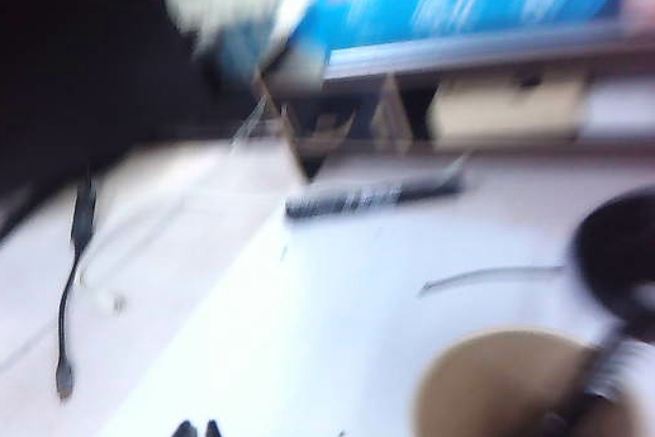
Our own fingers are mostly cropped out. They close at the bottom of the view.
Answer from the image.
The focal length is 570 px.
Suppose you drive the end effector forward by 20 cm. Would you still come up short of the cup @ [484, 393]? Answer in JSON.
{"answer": false}
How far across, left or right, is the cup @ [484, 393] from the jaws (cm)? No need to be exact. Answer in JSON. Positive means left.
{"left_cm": -9}
